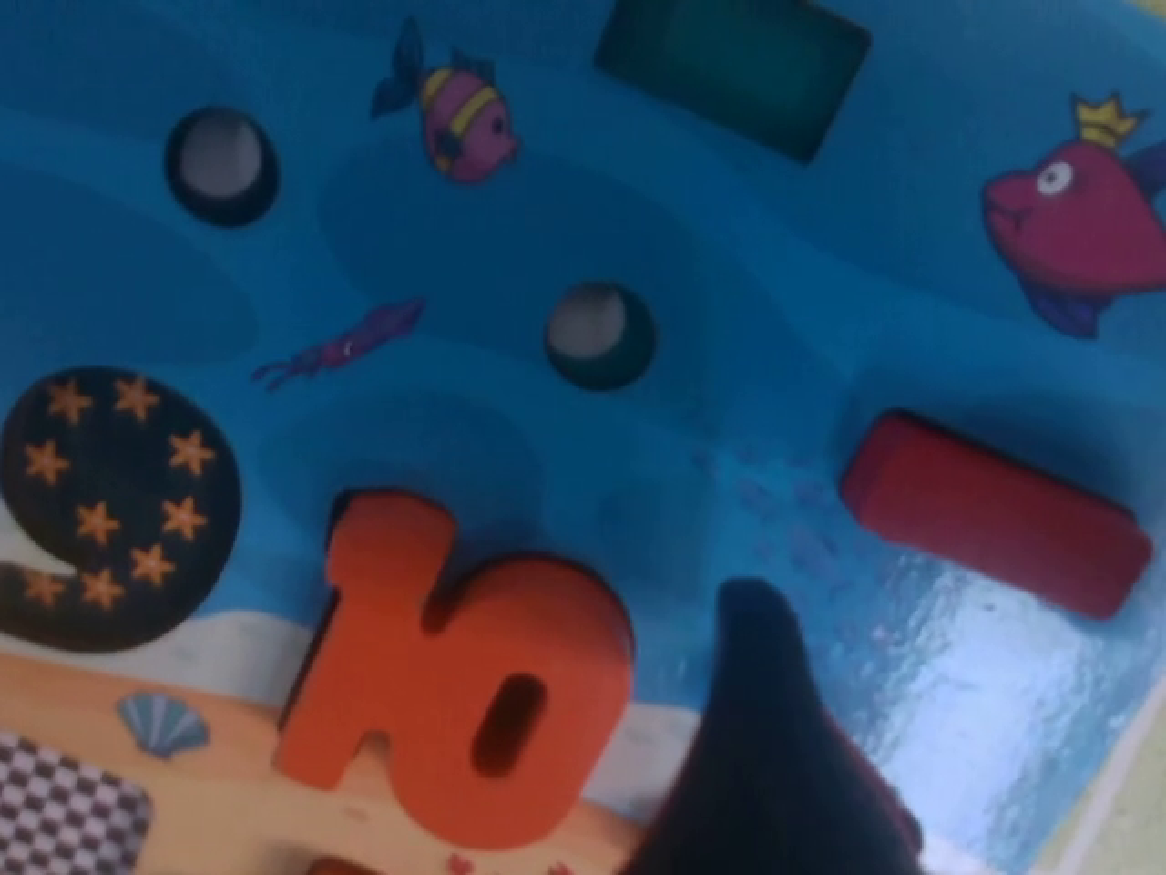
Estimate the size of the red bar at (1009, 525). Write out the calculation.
Physical size ≈ 3.5 cm
Endpoints: (853, 458), (1138, 580)
Size in pixels = √((1138 - 853)² + (580 - 458)²) = 310 px
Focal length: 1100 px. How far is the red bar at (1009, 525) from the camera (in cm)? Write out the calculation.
Distance = focal length × physical size / size in pixels = 1100 × 3.5 / 310 = 12.4 cm
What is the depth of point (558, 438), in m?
0.137
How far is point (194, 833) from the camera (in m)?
0.159
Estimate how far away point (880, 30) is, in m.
0.121
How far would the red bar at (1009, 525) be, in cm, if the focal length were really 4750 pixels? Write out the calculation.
Distance = focal length × physical size / size in pixels = 4750 × 3.5 / 310 = 53.6 cm
